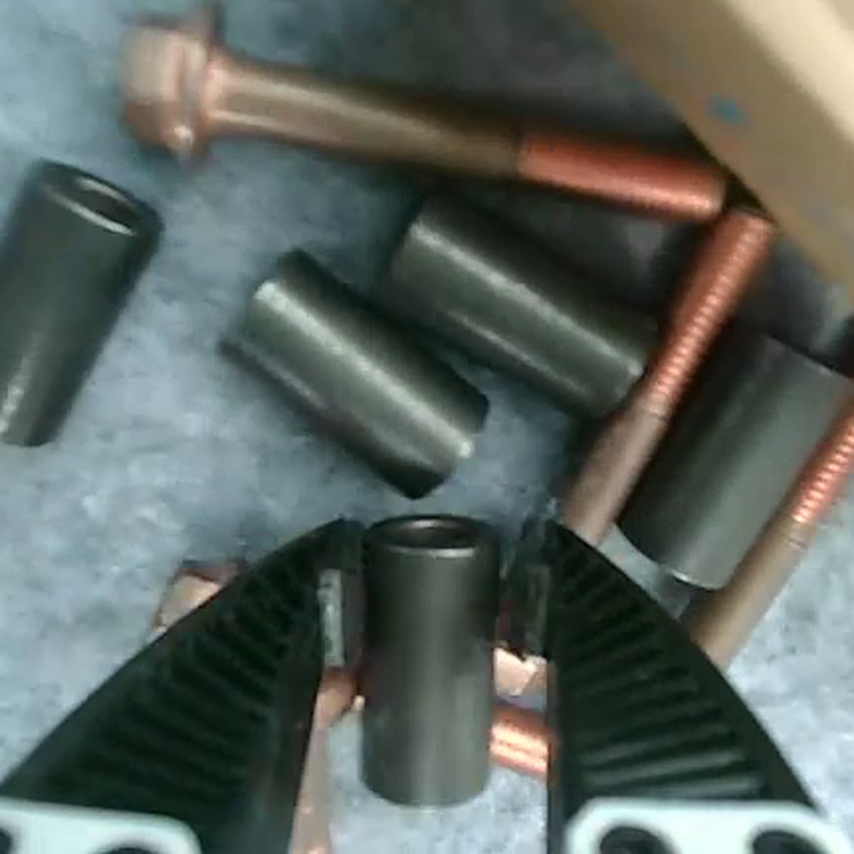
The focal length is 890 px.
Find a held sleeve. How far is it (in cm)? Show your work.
Position in the image: (428, 686)
Opposite edges: (426, 806), (433, 516)
Span in pixels = √((433 - 426)² + (806 - 516)²) = 290 px
Actual span ≈ 3.6 cm
Depth = focal length · actual span / span in pixels = 890 · 3.6 / 290 = 11.0 cm
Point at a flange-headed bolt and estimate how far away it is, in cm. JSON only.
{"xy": [367, 111], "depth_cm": 10.7}
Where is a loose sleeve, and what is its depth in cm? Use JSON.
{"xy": [38, 300], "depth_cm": 11.0}
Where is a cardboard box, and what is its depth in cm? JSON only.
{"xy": [801, 82], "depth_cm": 6.7}
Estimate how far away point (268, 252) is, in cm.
12.2
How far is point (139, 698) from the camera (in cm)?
8.9
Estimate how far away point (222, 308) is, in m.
0.125
